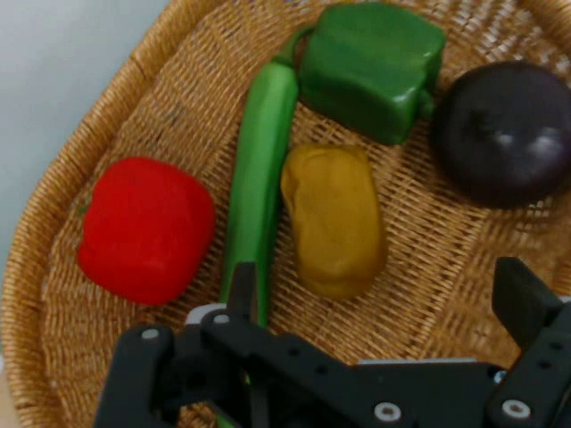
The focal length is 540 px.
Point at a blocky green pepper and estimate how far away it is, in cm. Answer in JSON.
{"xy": [375, 67], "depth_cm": 30.4}
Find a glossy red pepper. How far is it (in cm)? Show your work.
Location: (143, 227)
Endpoints: (123, 298), (169, 165)
Span in the image = √((169 - 123)² + (298 - 165)²) = 141 px
Real span ≈ 7.5 cm
Depth = focal length · real span / span in the image = 540 · 7.5 / 141 = 28.7 cm
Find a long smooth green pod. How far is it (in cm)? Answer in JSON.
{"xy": [258, 178], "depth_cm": 31.6}
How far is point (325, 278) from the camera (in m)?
0.281
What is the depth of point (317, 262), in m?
0.281
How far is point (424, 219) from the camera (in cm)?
33.3
